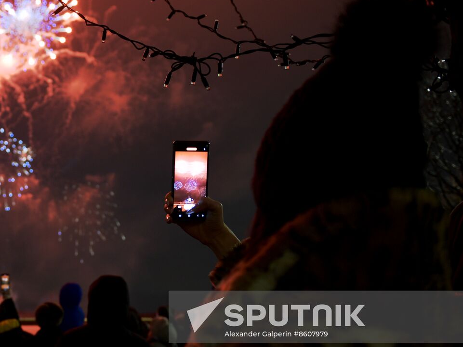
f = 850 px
> Would a 0.04 meters slot accommodate the smartphone seen at x=189, y=178 widthwise?
no
> Camera-to-smartphone seen at x=189, y=178 range? A rough figure will do. Reply in plain English.
It's roughly 1.7 meters from the lens.
